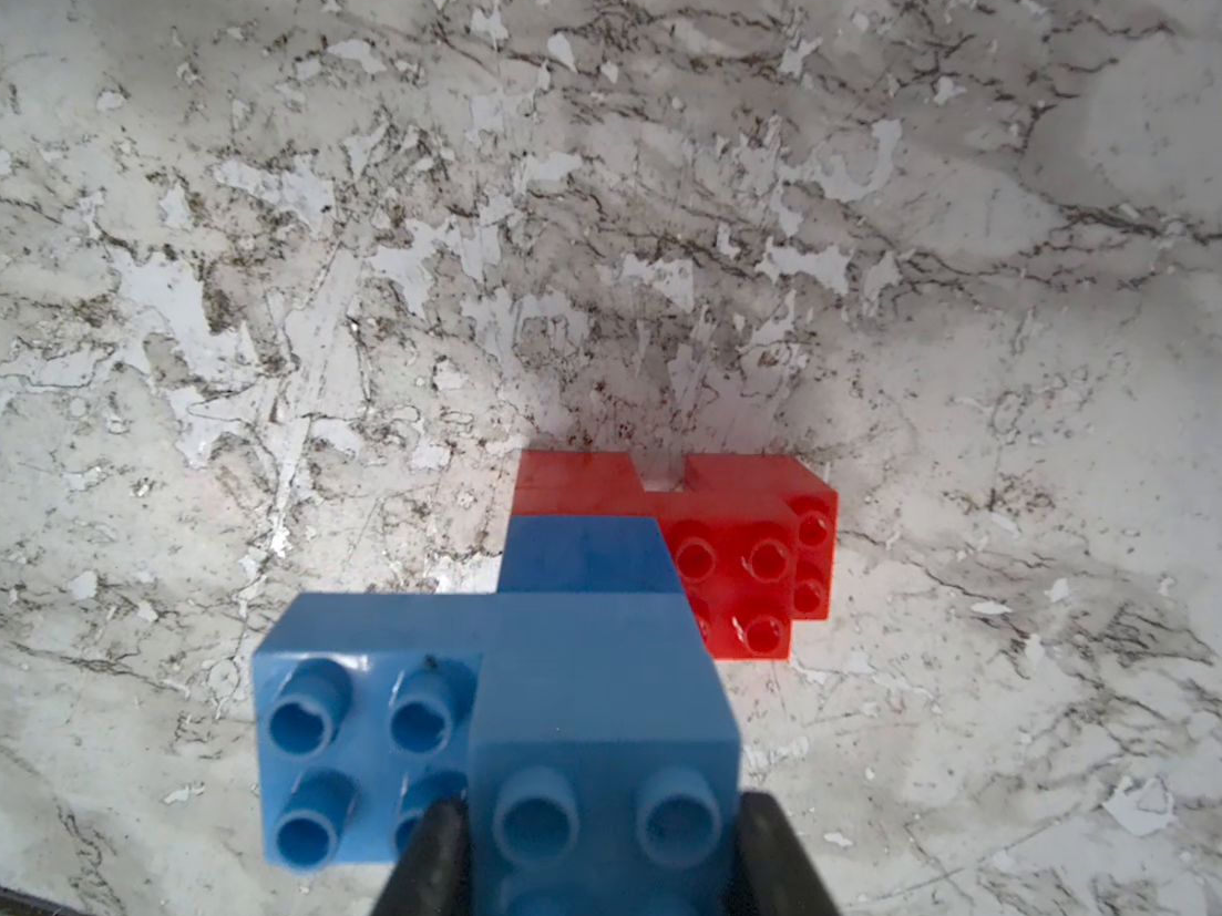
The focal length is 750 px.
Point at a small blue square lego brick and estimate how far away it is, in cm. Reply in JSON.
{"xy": [564, 553], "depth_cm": 13.9}
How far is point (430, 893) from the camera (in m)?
0.078
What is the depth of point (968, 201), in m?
0.205
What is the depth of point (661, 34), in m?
0.195
